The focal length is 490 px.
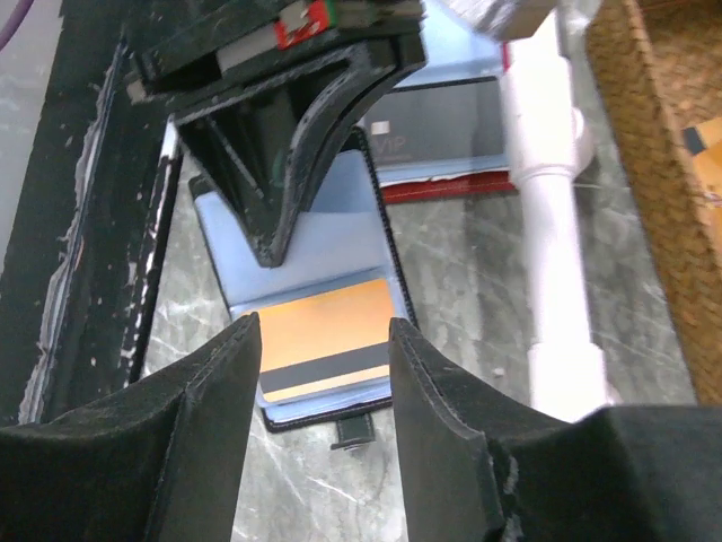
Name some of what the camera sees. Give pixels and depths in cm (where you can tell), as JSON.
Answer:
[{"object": "red-edged wallet", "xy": [440, 186], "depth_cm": 30.6}, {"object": "orange credit card", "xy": [322, 339]}]

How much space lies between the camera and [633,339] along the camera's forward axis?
279mm

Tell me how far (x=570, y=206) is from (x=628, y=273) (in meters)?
0.07

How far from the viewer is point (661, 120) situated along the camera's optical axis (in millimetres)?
243

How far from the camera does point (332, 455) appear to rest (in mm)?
289

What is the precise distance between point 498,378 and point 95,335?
0.26m

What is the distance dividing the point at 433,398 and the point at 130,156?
0.34 meters

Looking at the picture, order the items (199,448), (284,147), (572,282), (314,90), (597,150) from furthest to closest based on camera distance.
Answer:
(597,150)
(572,282)
(284,147)
(314,90)
(199,448)

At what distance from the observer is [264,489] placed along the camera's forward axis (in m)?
0.29

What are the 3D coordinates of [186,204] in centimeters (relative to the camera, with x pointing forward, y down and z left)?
(33.6, -4.6, 12.2)

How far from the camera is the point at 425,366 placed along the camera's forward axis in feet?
0.34

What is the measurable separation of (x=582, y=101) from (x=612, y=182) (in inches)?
2.19

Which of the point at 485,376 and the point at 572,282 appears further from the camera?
the point at 485,376

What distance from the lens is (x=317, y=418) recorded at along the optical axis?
285 millimetres

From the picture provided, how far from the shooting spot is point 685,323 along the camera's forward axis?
25.9 centimetres

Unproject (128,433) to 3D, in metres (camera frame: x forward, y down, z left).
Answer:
(0.063, 0.021, 0.031)

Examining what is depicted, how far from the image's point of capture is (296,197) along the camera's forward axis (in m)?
0.21

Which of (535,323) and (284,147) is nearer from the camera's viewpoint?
(284,147)
